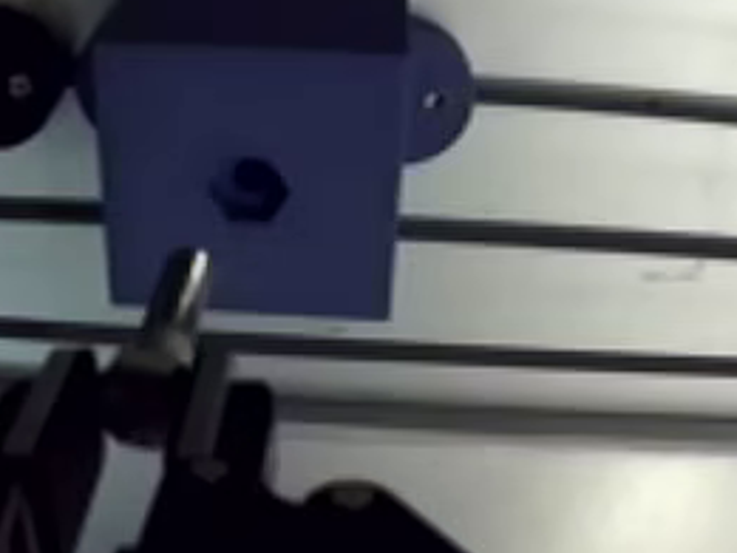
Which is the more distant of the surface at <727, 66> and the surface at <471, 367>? surface at <471, 367>
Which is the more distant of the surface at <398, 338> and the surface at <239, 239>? surface at <398, 338>
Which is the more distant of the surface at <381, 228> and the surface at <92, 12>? surface at <92, 12>
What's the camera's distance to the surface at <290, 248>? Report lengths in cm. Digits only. 27.5
